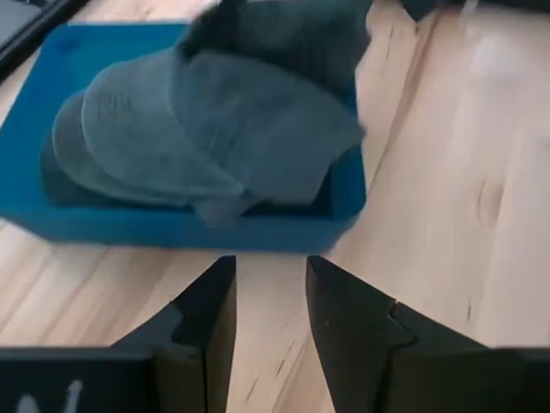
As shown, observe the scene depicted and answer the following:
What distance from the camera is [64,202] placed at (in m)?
0.277

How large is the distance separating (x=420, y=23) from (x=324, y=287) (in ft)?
1.481

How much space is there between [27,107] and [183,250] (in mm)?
177

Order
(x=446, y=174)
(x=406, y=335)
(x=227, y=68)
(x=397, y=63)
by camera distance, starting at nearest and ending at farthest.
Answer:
(x=406, y=335) → (x=227, y=68) → (x=446, y=174) → (x=397, y=63)

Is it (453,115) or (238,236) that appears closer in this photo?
(238,236)

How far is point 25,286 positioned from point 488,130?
41.9cm

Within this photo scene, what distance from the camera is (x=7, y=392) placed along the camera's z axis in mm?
33

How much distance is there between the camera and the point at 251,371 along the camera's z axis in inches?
9.82

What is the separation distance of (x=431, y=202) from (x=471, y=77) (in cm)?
16.5

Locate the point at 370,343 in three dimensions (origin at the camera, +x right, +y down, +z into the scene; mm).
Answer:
(16, 23, 66)

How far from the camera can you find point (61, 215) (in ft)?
0.799

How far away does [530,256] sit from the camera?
0.976 feet

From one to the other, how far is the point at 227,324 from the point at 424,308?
23.0cm

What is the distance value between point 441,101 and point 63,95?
0.358 m

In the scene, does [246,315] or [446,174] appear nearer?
[246,315]

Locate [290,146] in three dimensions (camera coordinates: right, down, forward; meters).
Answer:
(0.008, -0.036, 0.229)

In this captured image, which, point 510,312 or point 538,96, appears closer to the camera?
point 510,312

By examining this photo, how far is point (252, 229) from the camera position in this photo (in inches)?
10.06

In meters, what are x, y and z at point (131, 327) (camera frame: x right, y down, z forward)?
(-0.104, 0.087, 0.262)

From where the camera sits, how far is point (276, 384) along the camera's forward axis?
9.70 inches

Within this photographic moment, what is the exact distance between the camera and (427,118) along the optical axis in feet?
1.212

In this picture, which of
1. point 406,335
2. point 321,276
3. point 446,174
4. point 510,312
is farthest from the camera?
point 446,174

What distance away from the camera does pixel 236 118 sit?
227mm
